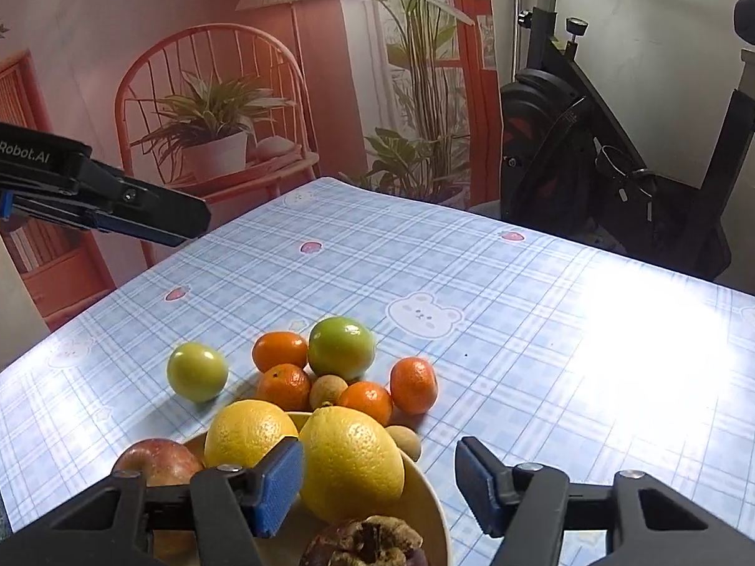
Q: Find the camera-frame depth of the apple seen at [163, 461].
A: 22.5 centimetres.
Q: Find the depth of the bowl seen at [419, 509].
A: 22.8 centimetres.
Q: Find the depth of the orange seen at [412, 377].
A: 29.9 centimetres.
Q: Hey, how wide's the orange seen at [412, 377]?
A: 3.1 centimetres.
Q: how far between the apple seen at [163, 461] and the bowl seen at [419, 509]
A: 13.8 centimetres.
